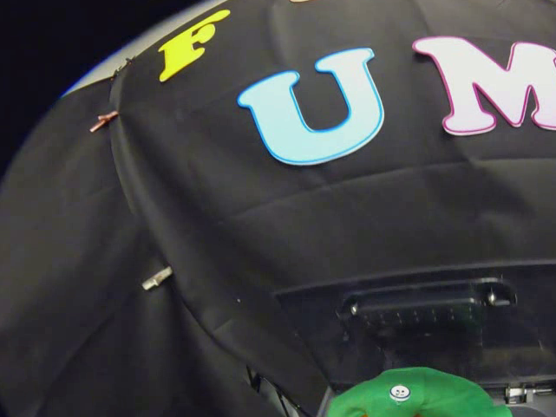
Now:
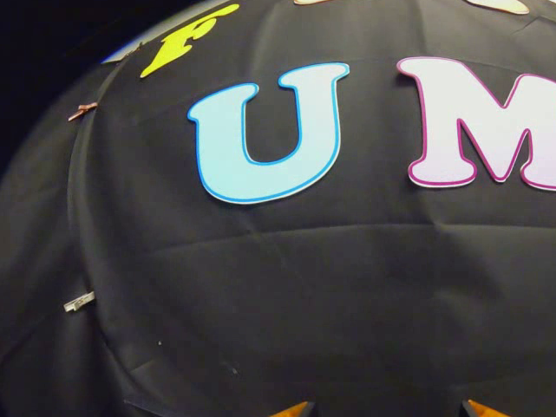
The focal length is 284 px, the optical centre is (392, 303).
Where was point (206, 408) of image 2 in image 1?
[286, 356]
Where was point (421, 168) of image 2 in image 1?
[451, 121]
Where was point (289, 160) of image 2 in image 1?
[344, 126]
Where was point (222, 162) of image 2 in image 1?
[285, 134]
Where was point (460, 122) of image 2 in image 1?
[475, 85]
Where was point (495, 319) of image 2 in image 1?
[533, 236]
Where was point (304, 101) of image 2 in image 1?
[343, 81]
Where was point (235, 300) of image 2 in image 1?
[315, 242]
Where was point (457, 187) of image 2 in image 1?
[483, 133]
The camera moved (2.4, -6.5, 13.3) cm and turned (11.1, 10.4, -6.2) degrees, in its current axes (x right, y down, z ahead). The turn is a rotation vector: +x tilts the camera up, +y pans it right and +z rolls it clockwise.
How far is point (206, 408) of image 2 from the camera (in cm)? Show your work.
Same point in image 1: (286, 356)
Lens distortion: too large to triangulate
Depth by eye ≈ 69.5 cm
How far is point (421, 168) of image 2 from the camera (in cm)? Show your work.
Same point in image 1: (451, 121)
Lens distortion: too large to triangulate
Depth by eye ≈ 42.6 cm
